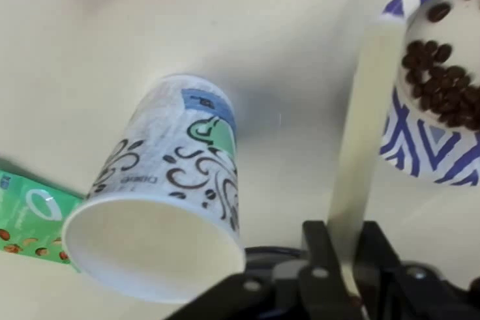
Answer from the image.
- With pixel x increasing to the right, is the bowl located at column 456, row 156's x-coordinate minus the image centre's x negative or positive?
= positive
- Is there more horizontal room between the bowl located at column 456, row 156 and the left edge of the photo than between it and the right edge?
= yes
